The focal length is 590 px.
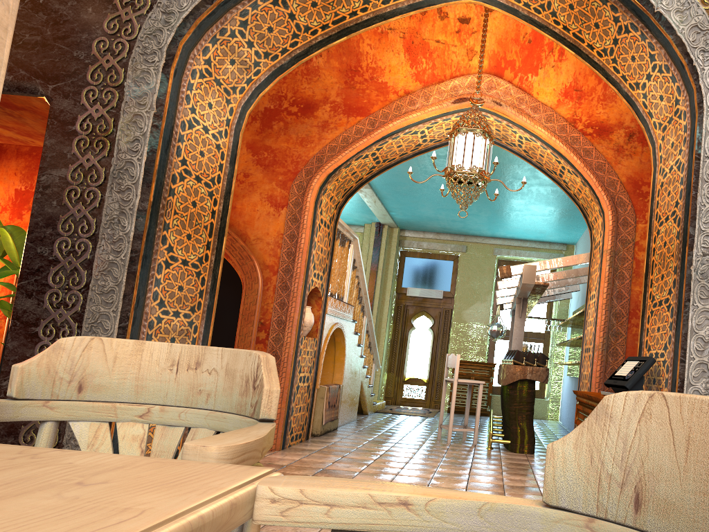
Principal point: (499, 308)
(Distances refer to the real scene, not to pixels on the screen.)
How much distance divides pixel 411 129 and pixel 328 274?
2.26m

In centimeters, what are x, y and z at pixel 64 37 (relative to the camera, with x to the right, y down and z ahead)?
(-297, -184, 400)

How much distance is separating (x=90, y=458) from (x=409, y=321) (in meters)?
14.3

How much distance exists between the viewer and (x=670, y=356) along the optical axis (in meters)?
4.02

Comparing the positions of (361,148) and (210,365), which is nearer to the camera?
(210,365)

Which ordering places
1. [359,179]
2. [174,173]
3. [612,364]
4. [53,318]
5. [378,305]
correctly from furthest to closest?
[378,305] → [359,179] → [612,364] → [174,173] → [53,318]

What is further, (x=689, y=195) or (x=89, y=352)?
(x=689, y=195)

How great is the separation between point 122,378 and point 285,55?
4228 mm

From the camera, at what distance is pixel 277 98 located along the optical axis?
7277mm

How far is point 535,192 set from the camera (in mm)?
10920

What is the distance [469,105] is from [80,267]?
15.5 ft

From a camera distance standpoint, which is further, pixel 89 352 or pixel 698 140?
pixel 698 140

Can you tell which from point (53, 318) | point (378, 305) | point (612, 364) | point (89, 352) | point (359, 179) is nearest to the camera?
point (89, 352)

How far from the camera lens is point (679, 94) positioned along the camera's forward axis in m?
4.26

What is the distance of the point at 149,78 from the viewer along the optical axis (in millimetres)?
3875

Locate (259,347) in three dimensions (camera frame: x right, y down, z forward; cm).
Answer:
(-281, 46, 699)

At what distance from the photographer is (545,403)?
14.6 m

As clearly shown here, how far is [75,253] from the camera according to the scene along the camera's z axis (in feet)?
12.7

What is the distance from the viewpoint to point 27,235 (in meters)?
3.87

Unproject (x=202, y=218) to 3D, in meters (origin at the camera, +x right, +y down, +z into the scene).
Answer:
(-2.31, -0.70, 4.60)

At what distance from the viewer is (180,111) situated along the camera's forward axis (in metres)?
4.15

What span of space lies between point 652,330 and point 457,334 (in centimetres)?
1049

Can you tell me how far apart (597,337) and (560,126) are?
264cm
